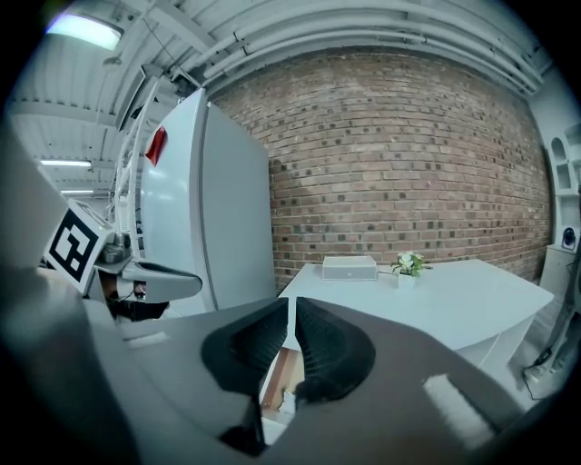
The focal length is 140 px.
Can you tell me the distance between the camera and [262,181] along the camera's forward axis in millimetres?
754

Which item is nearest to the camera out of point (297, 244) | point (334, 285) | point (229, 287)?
point (229, 287)

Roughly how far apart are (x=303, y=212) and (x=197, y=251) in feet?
2.048

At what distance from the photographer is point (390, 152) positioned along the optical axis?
24.97 inches

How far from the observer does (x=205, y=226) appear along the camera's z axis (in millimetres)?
395

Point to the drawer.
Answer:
(278, 381)

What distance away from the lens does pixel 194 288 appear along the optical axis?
0.493 ft

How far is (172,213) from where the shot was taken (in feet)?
1.128

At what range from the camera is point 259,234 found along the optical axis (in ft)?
2.345

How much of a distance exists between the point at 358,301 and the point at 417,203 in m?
0.658

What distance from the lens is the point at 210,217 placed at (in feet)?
1.355

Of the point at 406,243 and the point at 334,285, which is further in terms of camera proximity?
the point at 406,243

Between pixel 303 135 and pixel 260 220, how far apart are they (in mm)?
616

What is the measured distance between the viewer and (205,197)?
0.392 m

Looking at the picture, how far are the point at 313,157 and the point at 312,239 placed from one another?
0.509m

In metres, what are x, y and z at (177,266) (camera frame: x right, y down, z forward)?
(-0.380, 0.112, 0.363)

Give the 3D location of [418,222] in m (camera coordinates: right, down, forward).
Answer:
(0.713, -0.058, 0.630)

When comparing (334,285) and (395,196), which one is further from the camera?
(395,196)
